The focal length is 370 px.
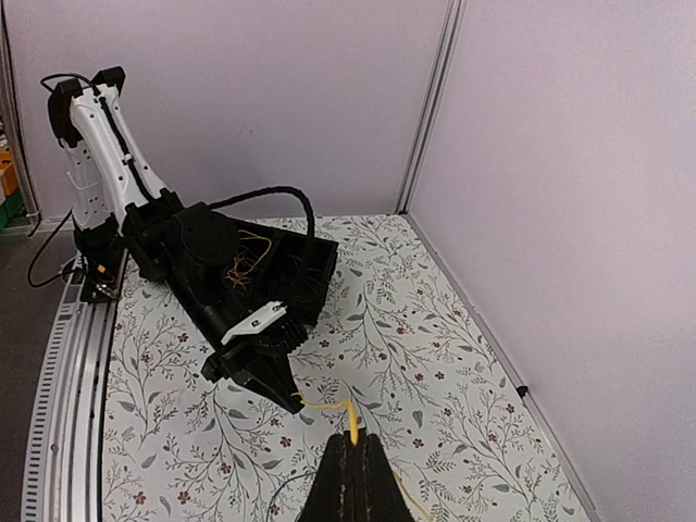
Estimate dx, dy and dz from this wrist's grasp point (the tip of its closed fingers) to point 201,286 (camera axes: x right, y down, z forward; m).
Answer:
(-0.143, -0.025, 0.243)

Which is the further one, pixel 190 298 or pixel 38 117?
pixel 38 117

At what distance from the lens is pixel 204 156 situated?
811mm

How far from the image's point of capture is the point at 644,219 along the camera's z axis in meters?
0.401

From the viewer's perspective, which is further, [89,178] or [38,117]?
[38,117]

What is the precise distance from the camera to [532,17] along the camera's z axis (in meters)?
0.533

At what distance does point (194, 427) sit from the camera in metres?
0.471

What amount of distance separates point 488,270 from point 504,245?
0.239 ft

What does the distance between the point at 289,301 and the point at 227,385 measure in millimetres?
172

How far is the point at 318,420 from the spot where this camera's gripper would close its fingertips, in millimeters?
473

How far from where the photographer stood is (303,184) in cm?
94.6

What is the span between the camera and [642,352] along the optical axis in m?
0.404

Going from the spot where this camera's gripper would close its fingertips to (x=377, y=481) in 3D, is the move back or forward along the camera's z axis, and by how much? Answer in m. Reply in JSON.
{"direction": "back", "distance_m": 0.025}

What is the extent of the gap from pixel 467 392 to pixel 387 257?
371 mm

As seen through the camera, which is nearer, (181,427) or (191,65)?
(181,427)

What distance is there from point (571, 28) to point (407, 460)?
0.741 metres

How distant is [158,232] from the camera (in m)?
0.363

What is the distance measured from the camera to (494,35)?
0.638 m

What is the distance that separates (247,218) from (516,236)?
66.4 centimetres

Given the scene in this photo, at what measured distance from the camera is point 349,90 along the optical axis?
81.3cm

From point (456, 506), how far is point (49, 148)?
1.079 meters

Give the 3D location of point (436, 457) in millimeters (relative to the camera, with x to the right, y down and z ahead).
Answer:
(133, 303, 499)

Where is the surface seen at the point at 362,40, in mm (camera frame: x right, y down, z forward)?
(30, -490, 738)

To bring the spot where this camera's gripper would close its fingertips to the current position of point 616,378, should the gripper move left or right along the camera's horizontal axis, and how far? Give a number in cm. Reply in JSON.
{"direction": "right", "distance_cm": 40.5}

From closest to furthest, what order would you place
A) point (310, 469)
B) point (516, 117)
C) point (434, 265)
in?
1. point (310, 469)
2. point (516, 117)
3. point (434, 265)

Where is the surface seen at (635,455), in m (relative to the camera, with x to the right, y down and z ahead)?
(0.433, 0.298, 0.389)

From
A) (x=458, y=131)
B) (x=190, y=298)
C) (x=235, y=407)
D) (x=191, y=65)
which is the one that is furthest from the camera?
(x=458, y=131)
